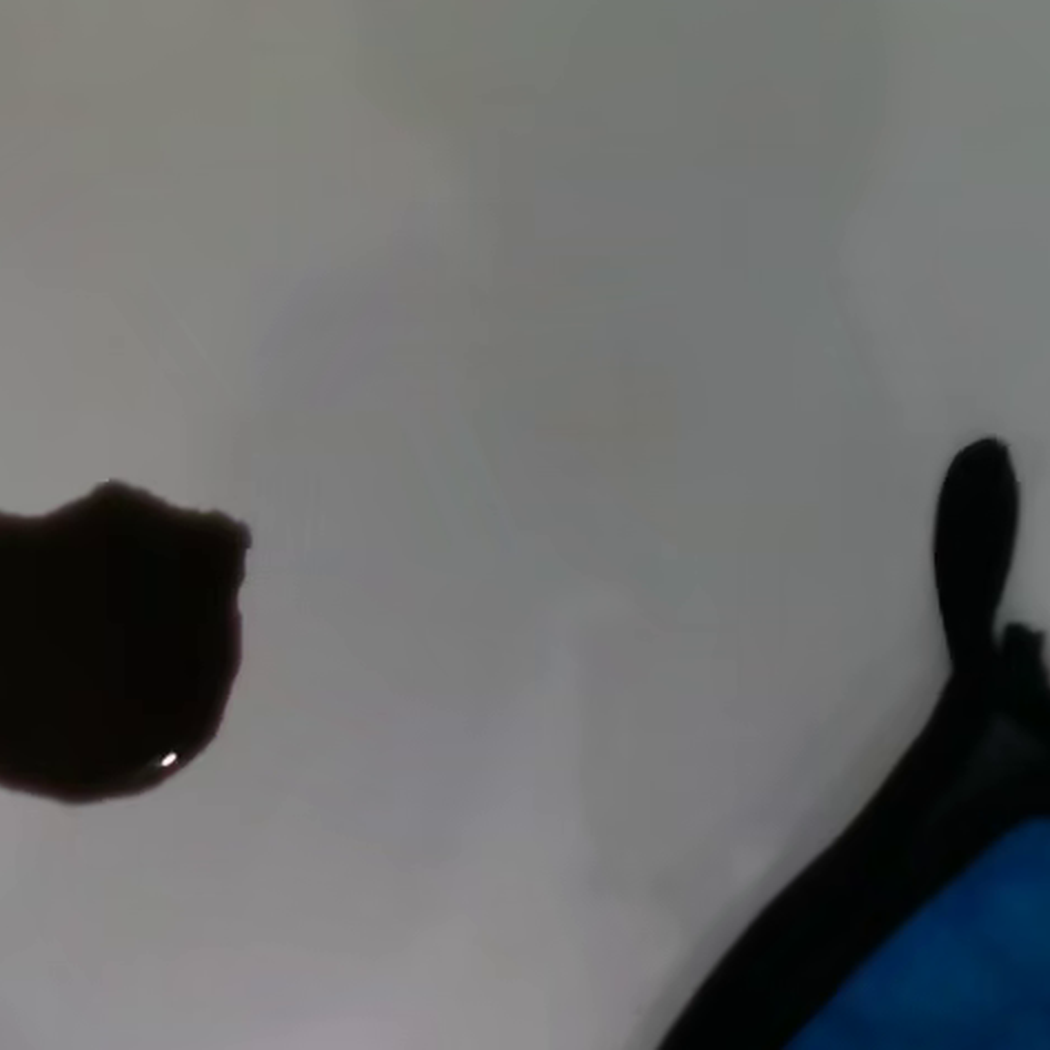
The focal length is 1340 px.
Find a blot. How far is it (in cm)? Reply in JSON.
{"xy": [101, 640], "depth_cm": 24.7}
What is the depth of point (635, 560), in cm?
24.8
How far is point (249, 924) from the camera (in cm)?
23.7
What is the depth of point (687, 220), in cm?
26.0
